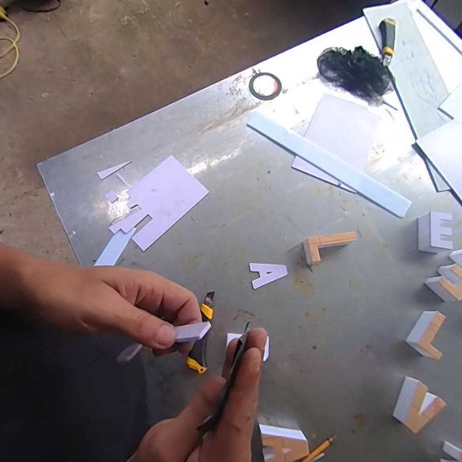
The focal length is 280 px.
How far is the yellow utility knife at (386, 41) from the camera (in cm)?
78.3
